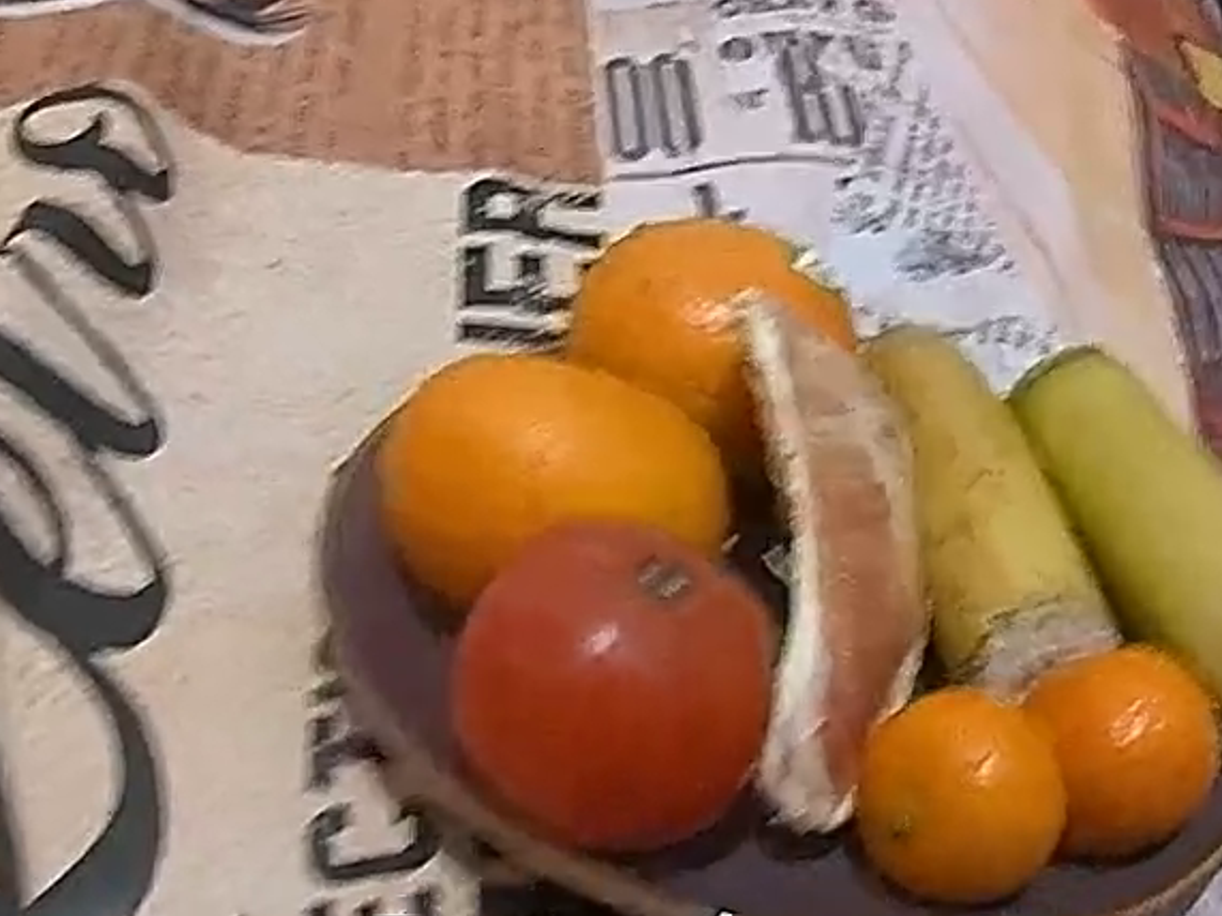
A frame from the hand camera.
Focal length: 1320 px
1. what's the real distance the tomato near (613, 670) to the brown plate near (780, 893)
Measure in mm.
46
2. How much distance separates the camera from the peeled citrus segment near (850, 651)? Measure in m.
0.219
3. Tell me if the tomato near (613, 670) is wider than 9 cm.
no
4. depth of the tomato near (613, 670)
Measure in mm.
181
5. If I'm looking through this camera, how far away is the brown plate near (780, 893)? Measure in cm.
19.8
